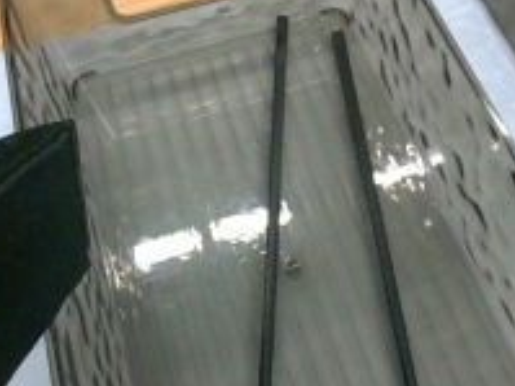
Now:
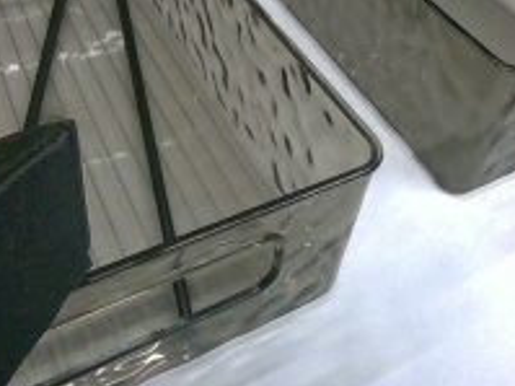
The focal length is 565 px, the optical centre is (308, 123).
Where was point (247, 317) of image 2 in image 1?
out of view
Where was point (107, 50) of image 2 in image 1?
[335, 152]
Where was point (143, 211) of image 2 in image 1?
out of view
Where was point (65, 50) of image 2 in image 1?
[291, 150]
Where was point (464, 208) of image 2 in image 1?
out of view
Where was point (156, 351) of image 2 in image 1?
out of view
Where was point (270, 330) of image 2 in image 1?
out of view
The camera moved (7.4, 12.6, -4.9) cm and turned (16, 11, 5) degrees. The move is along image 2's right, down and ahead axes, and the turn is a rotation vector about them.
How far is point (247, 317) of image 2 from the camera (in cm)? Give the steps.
Same point in image 1: out of view, so can't triangulate
Estimated depth ≈ 19.0 cm
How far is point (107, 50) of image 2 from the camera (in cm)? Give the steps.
Same point in image 1: (335, 152)
Lens distortion: small
With the camera's turn undone = (335, 152) rotated by (-16, -11, -5) degrees = (234, 320)
Parallax in y = 320 − 50 = 270 px
Pixels from centre = 320 − 123 = 197 px
Depth = (focal length × move down − pixels from centre × move ahead) ÷ parallax = (565 × 12.6 − 197 × (-4.9)) ÷ 270 = (7119 − (-965.3)) ÷ 270 = 8084.3 ÷ 270 = 29.9 cm
